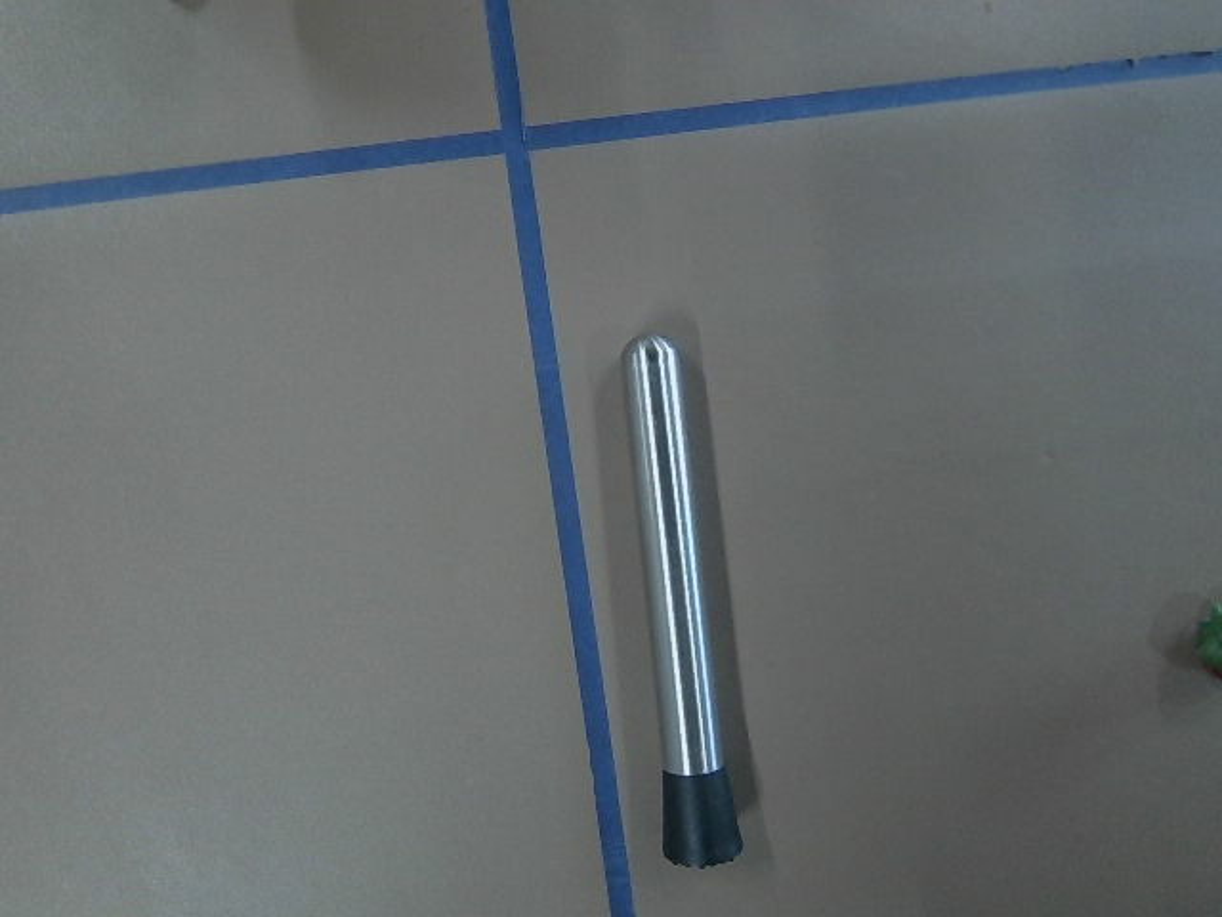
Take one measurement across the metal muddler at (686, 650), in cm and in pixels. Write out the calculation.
True size ≈ 21.0 cm
Edges: (660, 336), (704, 865)
Apparent size = √((704 - 660)² + (865 - 336)²) = 531 px
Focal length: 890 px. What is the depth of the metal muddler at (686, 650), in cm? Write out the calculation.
Distance = focal length · true size / apparent size = 890 · 21.0 / 531 = 35.2 cm
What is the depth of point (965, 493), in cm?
37.6
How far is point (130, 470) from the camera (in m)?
0.355
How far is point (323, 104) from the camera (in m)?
0.357
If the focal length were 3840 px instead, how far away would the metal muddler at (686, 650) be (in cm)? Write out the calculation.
Distance = focal length · true size / apparent size = 3840 · 21.0 / 531 = 151.9 cm
